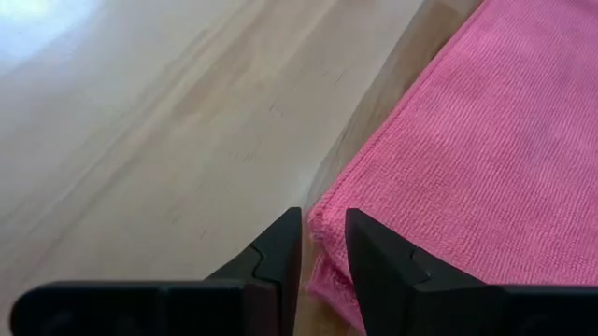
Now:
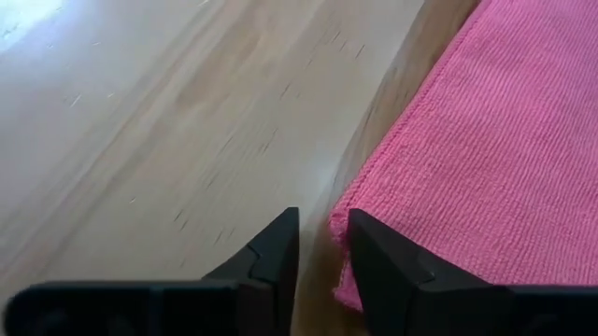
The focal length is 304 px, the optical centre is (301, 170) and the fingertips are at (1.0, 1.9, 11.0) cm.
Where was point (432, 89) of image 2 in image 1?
[404, 110]
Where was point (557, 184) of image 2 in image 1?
[508, 201]
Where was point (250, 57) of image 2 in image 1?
[244, 75]
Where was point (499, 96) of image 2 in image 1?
[461, 121]
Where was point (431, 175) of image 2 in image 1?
[397, 188]
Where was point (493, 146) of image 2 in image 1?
[454, 164]
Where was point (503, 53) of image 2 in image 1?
[467, 84]
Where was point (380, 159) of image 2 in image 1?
[355, 170]
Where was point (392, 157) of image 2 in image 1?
[365, 169]
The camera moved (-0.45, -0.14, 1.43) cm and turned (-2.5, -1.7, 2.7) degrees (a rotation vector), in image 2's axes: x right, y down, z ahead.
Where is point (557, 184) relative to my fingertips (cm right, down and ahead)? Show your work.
Match in image 1: (508, 201)
Lens distortion: small
Without the rotation = (508, 201) rotated by (2.5, 1.7, -2.7) degrees = (522, 178)
Parallax in x = 522 - 557 = -35 px
Pixels from centre = 522 - 301 = 221 px
Depth = (focal length * move right - pixels from centre * move ahead) / parallax = (304 * (-0.45) - 221 * 1.43) / (-35) = (-136.8 - 316.03) / (-35) = -452.83 / (-35) = 12.9 cm
Right of the camera ~ 11.1 cm
Down from the camera ~ 0.6 cm
From the fingertips = (right, down, depth) - fingertips = (11.1, 0.6, 12.9) - (1.0, 1.9, 11.0) = (10.1, -1.3, 1.9) cm
Between the fingers? no
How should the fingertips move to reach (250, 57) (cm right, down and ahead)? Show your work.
Match in image 1: (244, 75)
Lens distortion: small
Without the rotation = (244, 75) rotated by (2.5, 1.7, -2.7) degrees = (248, 63)
Parallax in y = 63 - 57 = 6 px, too small to triangulate
Estimated depth ~ 13.4 cm
Right of the camera = (x - centre x) * depth / focal length = (250 - 301) * 13.4 / 304 = -2.2 cm
Down from the camera = (y - centre y) * depth / focal length = (57 - 170) * 13.4 / 304 = -5.0 cm
From the fingertips = (right, down, depth) - fingertips = (-2.2, -5.0, 13.4) - (1.0, 1.9, 11.0) = (-3.2, -6.9, 2.4) cm
Between the fingers? no
